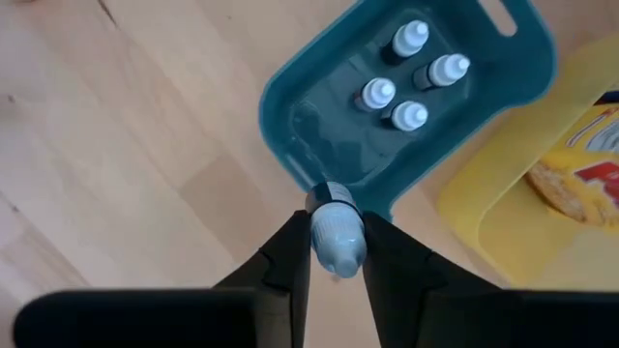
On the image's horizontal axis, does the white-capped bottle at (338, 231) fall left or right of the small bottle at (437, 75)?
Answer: left
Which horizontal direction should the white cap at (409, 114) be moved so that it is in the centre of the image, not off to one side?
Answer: left
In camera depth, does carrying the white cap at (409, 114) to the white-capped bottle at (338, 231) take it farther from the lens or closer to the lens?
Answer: closer
